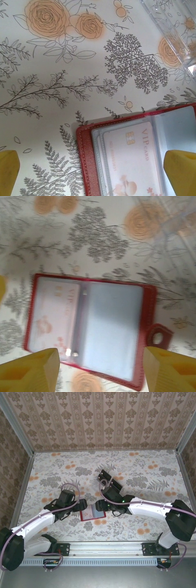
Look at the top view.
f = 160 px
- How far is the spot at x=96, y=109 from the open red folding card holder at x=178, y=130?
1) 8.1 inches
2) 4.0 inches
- 2
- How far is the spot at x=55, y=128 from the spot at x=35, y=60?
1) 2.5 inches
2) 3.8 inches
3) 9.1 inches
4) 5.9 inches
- 1
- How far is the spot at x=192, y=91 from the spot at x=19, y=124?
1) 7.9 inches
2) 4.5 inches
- 1
